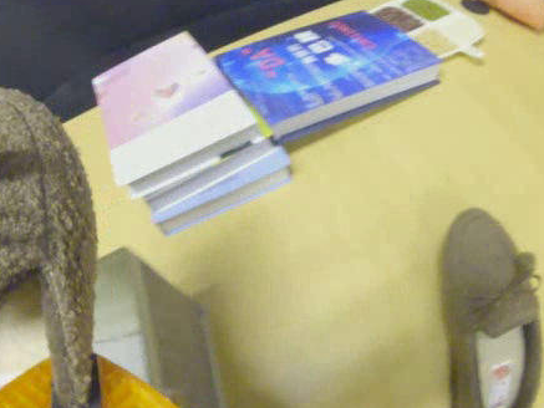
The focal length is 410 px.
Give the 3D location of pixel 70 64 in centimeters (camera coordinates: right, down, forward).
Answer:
(-39.1, -34.4, 72.6)

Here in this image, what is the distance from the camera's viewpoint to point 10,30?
0.60 meters

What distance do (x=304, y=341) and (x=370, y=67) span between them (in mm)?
383

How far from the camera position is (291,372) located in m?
0.37

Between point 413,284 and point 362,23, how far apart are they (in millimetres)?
448

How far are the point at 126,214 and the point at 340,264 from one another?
0.28 meters

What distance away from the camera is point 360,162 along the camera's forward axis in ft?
1.61

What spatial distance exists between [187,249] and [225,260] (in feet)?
0.17

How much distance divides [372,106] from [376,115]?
0.072 ft

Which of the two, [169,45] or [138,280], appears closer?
[138,280]

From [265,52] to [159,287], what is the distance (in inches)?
16.54

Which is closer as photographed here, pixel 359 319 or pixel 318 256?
pixel 359 319

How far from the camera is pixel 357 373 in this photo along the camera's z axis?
360 mm

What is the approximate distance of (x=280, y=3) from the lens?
803 mm

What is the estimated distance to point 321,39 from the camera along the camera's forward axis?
1.857 feet

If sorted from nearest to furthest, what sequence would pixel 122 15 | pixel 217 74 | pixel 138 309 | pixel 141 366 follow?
pixel 141 366 < pixel 138 309 < pixel 217 74 < pixel 122 15

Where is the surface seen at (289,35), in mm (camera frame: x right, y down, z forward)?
(50, -285, 581)

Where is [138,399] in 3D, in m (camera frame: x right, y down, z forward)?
(-0.033, 0.066, 0.102)

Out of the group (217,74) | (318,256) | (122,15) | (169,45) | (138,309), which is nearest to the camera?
(138,309)

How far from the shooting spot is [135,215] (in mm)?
508

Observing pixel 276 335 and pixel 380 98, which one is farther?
pixel 380 98

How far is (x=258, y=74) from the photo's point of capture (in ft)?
1.70

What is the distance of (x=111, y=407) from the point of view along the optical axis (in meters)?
0.10
